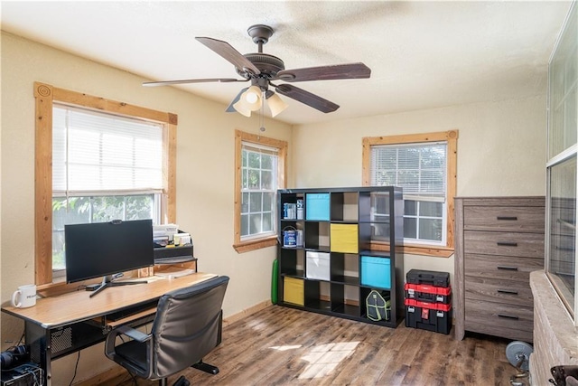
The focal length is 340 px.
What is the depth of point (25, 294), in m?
2.119
